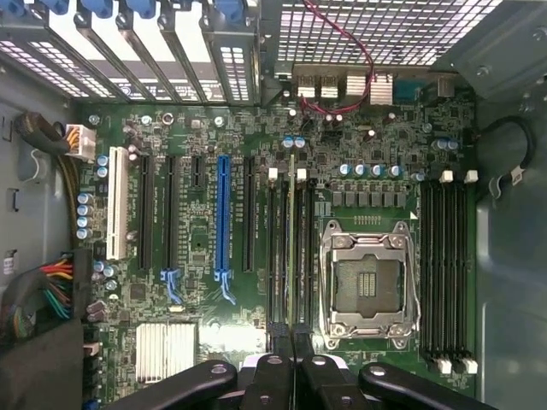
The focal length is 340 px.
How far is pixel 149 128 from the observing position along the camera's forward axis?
270mm

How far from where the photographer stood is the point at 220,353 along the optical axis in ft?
0.873

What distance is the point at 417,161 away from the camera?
27.6cm

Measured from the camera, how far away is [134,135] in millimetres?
269

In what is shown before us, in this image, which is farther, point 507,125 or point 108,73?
point 507,125

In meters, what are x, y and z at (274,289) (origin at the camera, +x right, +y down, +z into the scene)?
(0.002, 0.064, 0.268)

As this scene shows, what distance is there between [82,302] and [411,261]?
0.838 feet

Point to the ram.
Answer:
(292, 248)

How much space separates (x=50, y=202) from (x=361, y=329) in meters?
0.255

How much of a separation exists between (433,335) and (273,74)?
240 mm

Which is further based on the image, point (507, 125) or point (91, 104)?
point (91, 104)

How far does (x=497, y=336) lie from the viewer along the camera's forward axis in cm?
25.0

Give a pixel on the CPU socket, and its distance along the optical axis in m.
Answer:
(367, 282), 0.269 m

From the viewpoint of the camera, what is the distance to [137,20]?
16.3 centimetres

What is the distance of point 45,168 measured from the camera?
0.753 ft

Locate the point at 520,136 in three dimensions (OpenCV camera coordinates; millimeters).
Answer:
(170, -50, 229)

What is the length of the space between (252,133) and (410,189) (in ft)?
0.448

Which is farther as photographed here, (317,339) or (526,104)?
(317,339)

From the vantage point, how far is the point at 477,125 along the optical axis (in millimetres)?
278
